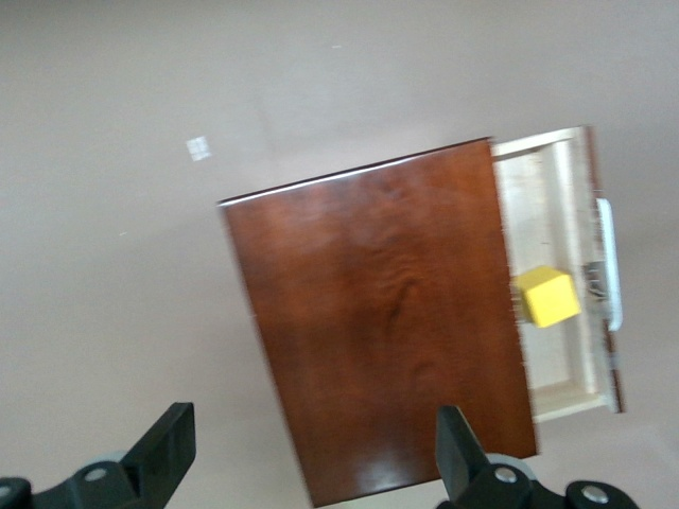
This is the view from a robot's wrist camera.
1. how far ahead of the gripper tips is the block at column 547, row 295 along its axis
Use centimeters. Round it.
29 cm more.
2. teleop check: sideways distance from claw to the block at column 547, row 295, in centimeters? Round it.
Probably 24 cm to the right.
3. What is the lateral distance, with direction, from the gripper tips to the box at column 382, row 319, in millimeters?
48 mm to the right, roughly.
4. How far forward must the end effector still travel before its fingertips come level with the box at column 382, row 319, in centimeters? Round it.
About 24 cm along the axis.
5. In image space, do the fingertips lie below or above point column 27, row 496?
In the image, the fingertips are above point column 27, row 496.
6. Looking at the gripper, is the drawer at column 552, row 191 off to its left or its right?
For the drawer at column 552, row 191, it's right.
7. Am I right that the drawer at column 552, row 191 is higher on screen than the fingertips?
Yes.
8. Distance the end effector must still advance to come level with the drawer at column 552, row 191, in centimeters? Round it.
Roughly 31 cm.
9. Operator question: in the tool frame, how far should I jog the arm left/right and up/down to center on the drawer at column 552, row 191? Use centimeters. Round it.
The gripper should go 25 cm to the right and 11 cm up.
